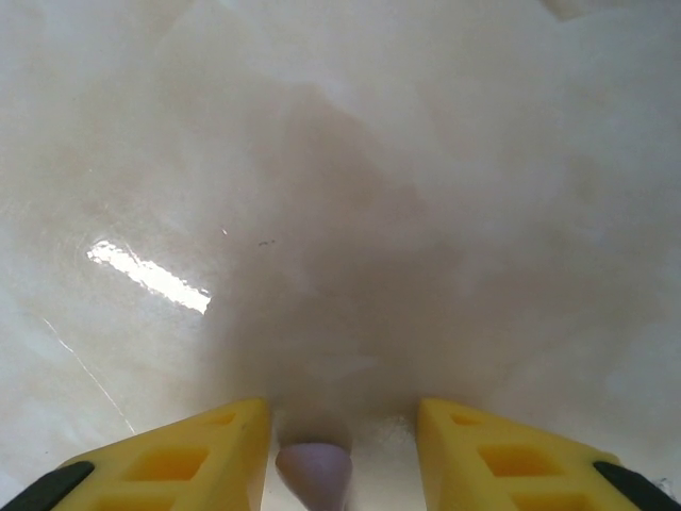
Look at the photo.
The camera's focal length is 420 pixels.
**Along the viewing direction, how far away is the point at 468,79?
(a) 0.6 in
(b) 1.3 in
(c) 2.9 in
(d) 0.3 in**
c

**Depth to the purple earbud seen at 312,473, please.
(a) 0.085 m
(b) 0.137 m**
a

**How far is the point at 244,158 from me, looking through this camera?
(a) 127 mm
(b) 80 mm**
b

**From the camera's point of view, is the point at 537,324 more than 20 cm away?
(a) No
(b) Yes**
a

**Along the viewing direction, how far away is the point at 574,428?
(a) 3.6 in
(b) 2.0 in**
a

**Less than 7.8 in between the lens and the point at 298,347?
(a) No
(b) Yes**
b

